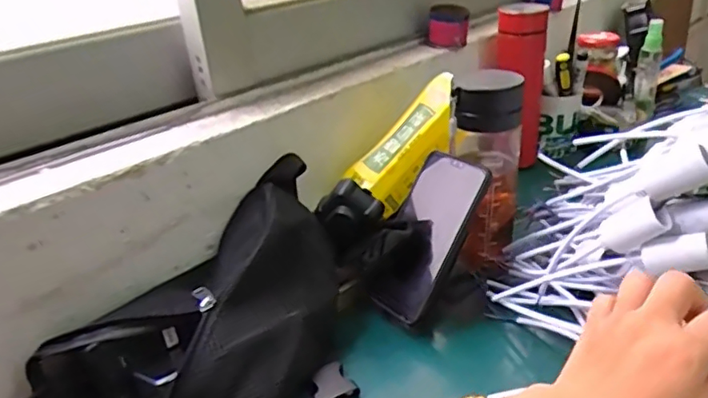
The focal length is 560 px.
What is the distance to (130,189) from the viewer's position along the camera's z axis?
458mm

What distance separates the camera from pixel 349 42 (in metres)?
0.677

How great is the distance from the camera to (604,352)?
0.334 meters

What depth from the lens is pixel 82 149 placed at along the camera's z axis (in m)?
0.479

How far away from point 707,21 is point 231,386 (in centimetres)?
158.7

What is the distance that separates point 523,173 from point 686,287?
0.464 metres

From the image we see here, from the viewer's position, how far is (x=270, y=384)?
427 mm

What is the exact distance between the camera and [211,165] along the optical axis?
512mm

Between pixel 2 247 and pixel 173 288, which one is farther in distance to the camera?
pixel 173 288

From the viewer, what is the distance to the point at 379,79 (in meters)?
0.640

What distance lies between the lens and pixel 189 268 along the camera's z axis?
524 millimetres

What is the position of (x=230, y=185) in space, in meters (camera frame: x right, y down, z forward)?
(-0.118, -0.012, 0.537)

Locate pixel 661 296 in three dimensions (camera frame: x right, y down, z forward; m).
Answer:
(0.188, 0.059, 0.339)

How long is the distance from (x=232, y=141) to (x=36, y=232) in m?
0.176

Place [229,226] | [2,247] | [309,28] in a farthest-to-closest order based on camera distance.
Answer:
[309,28] → [229,226] → [2,247]

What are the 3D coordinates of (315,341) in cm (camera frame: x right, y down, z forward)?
(-3.2, 12.1, 47.5)

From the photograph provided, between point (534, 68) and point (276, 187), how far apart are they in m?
0.410

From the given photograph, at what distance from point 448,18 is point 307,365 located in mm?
462

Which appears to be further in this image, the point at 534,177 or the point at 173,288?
the point at 534,177

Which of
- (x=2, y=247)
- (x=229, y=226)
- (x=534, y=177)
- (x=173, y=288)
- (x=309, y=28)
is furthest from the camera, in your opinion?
(x=534, y=177)

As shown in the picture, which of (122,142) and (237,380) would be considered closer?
(237,380)

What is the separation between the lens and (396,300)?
508 mm

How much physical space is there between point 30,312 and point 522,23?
0.625m
